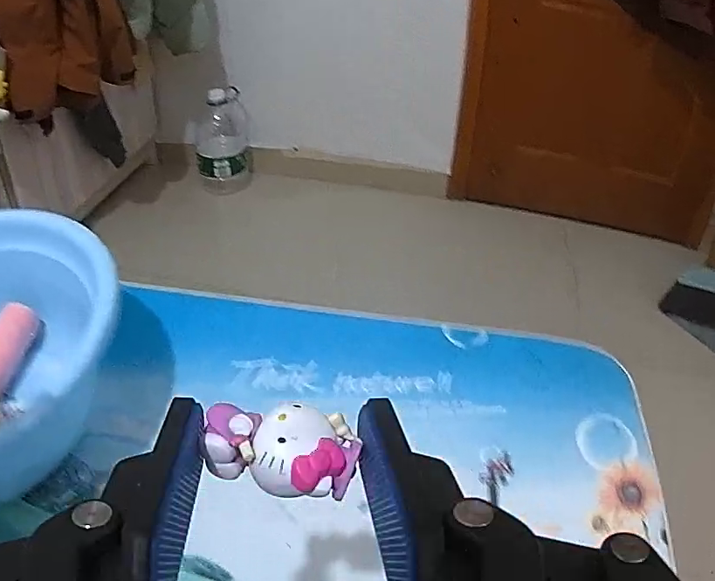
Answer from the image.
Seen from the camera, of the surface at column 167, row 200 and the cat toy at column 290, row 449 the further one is the surface at column 167, row 200.
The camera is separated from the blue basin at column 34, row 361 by 13.8 inches.
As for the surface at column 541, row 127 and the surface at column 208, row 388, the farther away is the surface at column 541, row 127.
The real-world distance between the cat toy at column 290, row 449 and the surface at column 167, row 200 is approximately 63.3 inches.
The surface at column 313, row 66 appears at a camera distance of 58.3 inches.
